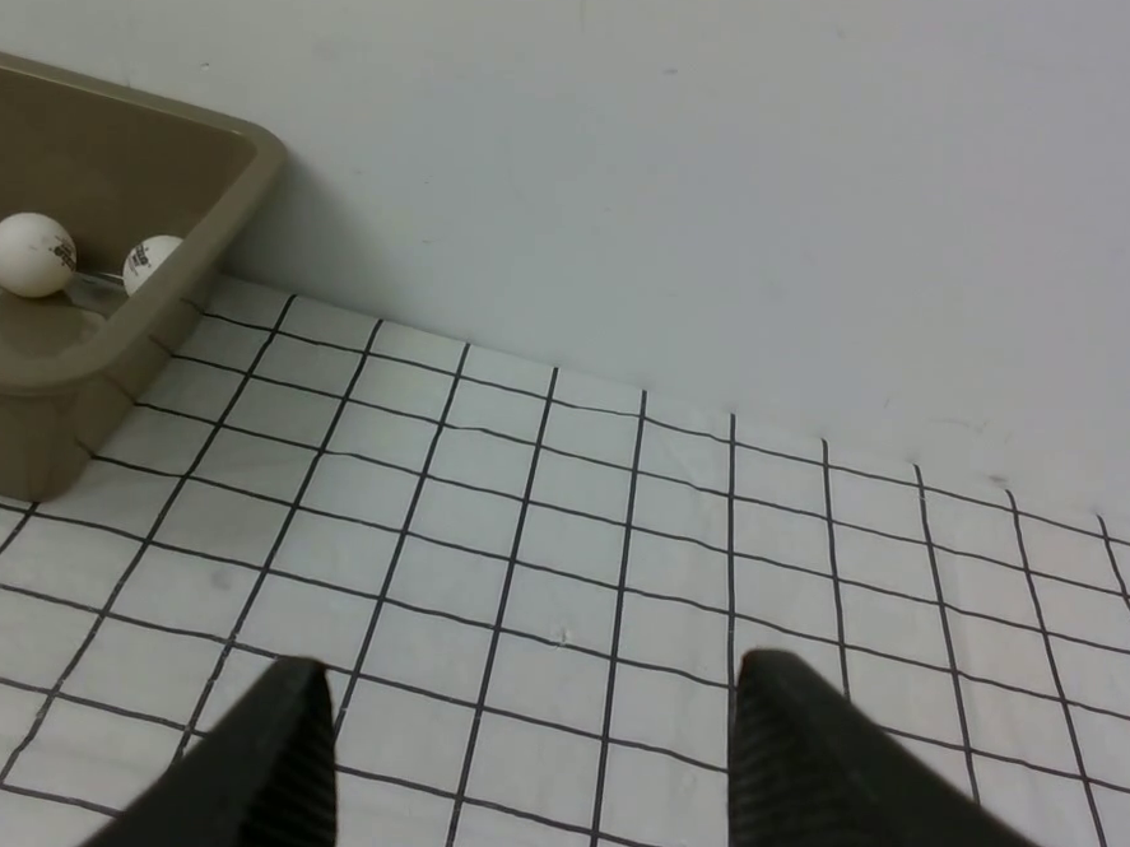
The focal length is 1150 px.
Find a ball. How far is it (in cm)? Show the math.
Pixel: (29, 245)
Edges: (31, 213), (31, 297)
Span in pixels = 297 - 213 = 84 px
True span ≈ 3.9 cm
Distance = focal length · true span / span in pixels = 1150 · 3.9 / 84 = 53.4 cm
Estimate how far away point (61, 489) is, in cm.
46.7
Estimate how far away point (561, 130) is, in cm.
52.7
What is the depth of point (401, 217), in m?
0.571
